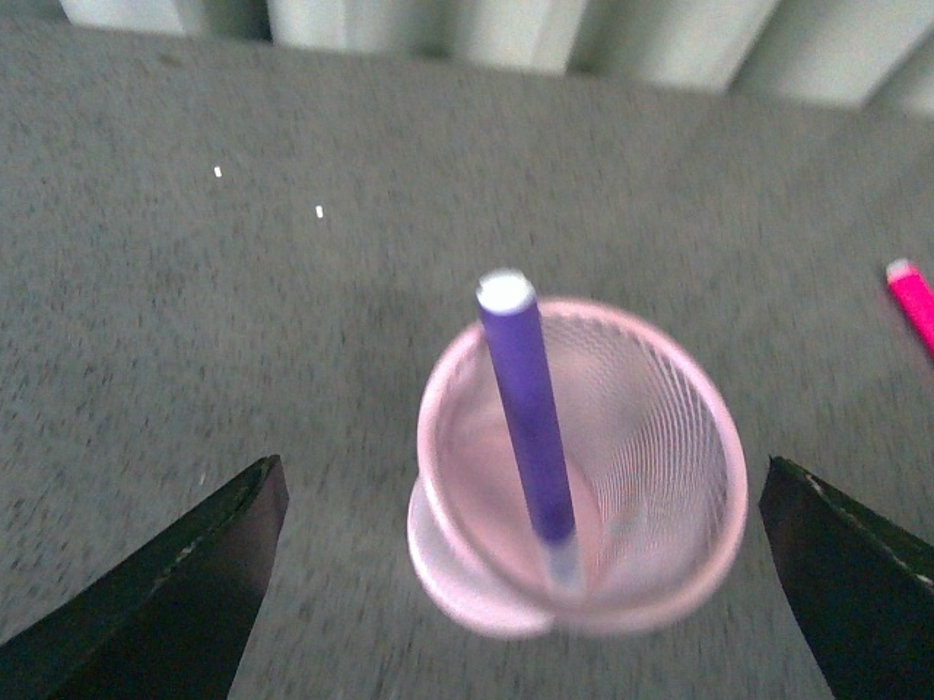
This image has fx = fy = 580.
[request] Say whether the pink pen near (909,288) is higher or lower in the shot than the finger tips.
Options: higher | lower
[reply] higher
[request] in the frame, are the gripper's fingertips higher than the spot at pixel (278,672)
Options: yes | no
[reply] yes
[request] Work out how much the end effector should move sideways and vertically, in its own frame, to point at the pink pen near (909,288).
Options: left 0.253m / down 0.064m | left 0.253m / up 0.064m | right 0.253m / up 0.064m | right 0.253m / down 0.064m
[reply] right 0.253m / down 0.064m
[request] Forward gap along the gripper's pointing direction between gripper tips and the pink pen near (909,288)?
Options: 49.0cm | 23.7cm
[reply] 23.7cm
